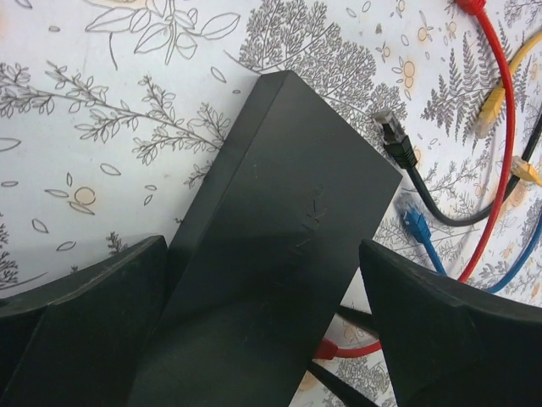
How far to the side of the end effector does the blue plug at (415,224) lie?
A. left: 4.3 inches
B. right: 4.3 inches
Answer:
B. right: 4.3 inches
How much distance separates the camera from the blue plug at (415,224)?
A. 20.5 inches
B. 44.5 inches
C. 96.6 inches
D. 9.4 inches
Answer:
D. 9.4 inches
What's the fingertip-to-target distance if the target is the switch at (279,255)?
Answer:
0.5 inches
